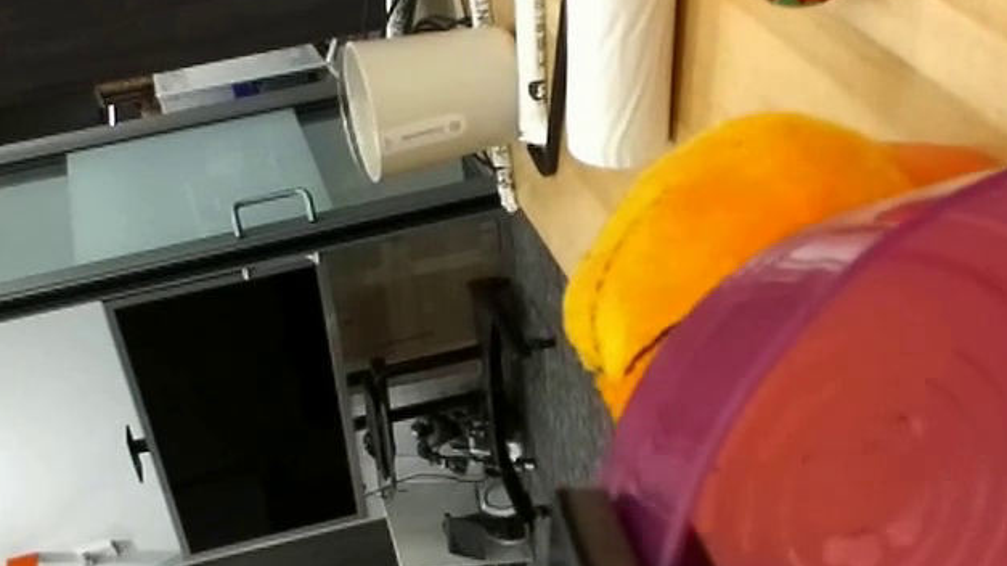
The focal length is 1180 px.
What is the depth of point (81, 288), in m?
3.969
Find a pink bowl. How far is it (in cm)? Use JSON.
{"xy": [856, 452], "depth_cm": 19.2}
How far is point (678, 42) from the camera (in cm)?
58.4
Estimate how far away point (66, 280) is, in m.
3.967
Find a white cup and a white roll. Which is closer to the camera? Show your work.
White cup: pixel (429, 82), depth ≈ 80.2 cm
White roll: pixel (599, 142), depth ≈ 60.6 cm
Compare the depths: 60.6 < 80.2
Answer: white roll
